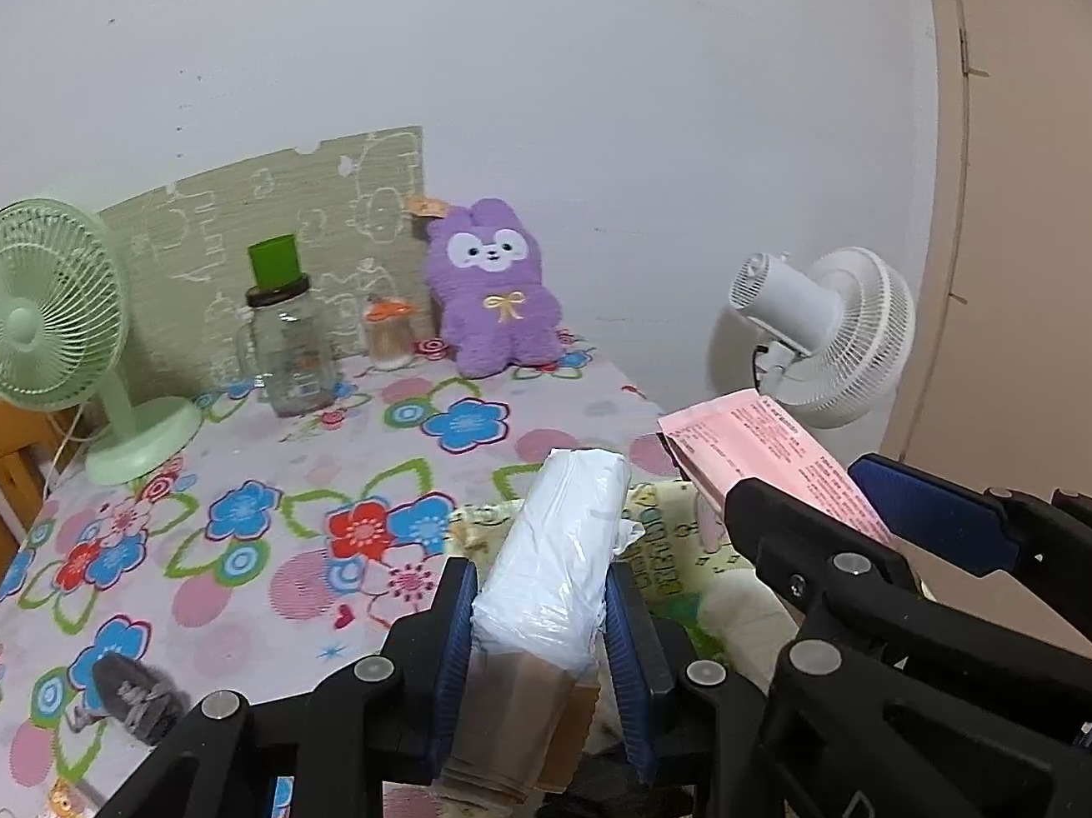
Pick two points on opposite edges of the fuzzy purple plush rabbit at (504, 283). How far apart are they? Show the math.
True size ≈ 11.8 cm
Edges: (439, 301), (541, 274)
Apparent size = √((541 − 439)² + (301 − 274)²) = 106 px
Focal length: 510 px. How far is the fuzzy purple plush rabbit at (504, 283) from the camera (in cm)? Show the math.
Distance from the camera = focal length × true size / apparent size = 510 × 11.8 / 106 = 56.8 cm
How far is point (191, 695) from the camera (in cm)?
23.5
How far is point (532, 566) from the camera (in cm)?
11.2
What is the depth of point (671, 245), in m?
0.712
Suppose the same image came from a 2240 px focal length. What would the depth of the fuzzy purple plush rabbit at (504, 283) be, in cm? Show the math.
Distance from the camera = focal length × true size / apparent size = 2240 × 11.8 / 106 = 249.4 cm
